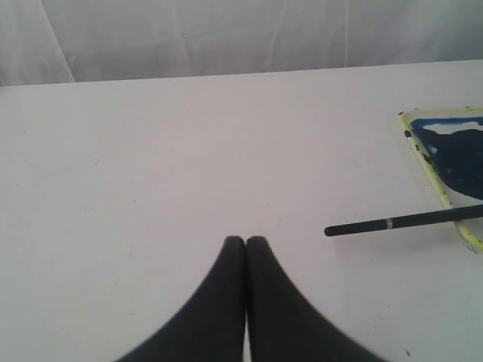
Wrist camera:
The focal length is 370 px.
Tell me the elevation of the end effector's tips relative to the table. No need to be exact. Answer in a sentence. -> The tips are 6 inches up.
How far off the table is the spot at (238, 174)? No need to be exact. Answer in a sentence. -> It's 0 inches up.
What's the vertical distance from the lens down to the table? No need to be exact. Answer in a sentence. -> It's 10 inches up.
